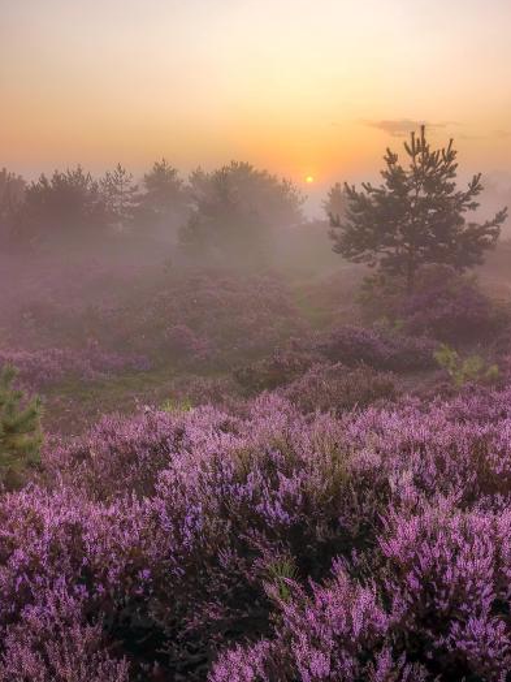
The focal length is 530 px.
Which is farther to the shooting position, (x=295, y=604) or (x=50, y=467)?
(x=50, y=467)

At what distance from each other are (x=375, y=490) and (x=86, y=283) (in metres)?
30.8

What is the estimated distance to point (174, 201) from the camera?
57.3 metres

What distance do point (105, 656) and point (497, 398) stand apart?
7.60 m

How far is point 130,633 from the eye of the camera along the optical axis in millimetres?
3290

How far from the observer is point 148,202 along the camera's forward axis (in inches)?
2159

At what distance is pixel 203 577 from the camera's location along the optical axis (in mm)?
3461

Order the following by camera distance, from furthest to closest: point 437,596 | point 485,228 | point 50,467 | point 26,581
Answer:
point 485,228 → point 50,467 → point 26,581 → point 437,596

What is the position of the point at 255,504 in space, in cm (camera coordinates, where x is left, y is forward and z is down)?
(0, 394, 119)

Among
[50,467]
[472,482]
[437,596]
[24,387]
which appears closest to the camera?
[437,596]

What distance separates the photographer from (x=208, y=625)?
322cm

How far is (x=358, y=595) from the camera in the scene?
8.88ft

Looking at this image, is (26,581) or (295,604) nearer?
(295,604)

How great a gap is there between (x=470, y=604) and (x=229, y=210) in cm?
4179

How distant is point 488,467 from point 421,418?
302 cm

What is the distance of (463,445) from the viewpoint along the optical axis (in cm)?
456

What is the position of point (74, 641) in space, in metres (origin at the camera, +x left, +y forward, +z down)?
(0.95, 2.92, 1.58)

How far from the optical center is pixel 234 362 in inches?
731

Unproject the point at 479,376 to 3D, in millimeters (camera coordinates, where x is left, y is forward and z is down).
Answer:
(-5311, 12476, 845)

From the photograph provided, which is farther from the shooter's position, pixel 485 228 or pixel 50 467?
pixel 485 228

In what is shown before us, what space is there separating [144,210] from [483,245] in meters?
39.1

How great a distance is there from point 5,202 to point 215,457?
3944cm

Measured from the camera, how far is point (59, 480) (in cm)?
559
